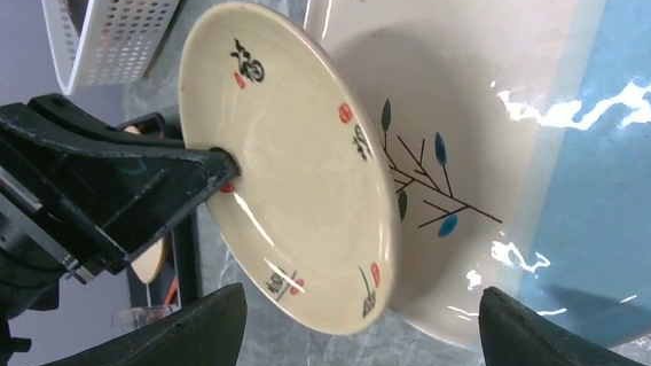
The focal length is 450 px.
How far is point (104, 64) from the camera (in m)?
0.499
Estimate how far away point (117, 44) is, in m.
0.473
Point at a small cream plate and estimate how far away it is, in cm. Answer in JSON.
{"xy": [288, 162], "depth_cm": 21.8}
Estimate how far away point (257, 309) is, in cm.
42.0
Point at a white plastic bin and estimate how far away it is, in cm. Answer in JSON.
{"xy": [116, 25], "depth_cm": 44.2}
